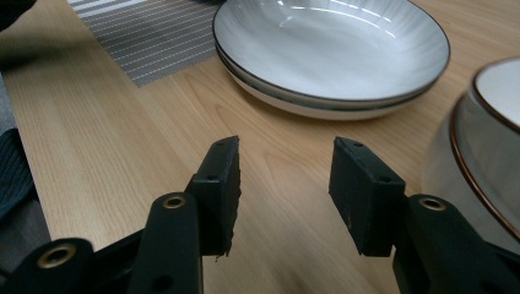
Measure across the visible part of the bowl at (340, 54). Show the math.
Physical size ≈ 15.9 cm
Edge pixels: (222, 54), (449, 54)
Size in the image = 449 - 222 = 227 px
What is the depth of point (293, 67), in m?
0.23
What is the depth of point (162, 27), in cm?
28.1
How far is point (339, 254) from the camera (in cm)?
13.8
